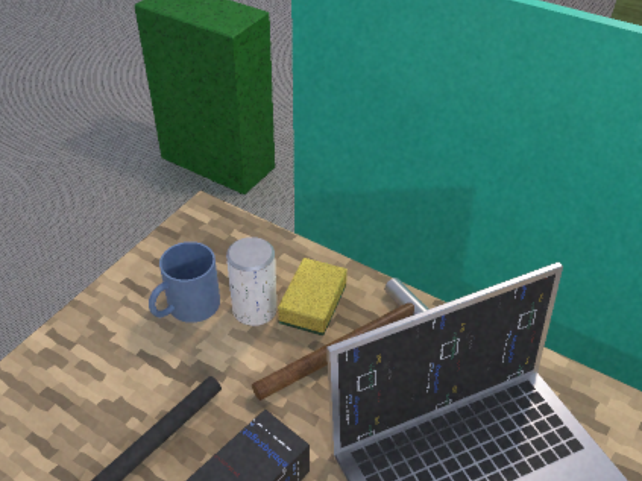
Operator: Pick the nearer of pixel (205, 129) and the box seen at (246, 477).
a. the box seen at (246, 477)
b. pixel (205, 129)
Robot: a.
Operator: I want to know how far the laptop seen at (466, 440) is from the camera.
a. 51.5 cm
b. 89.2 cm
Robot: b.
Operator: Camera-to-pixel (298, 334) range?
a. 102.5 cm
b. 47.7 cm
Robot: a.
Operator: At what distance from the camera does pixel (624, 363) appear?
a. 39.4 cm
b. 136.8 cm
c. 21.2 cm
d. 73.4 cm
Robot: b.
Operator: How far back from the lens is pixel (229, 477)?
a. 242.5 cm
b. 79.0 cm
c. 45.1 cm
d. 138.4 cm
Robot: b.
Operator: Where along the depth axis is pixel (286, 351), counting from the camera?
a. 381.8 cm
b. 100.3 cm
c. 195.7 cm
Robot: b.
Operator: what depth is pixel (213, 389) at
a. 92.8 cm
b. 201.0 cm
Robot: a.
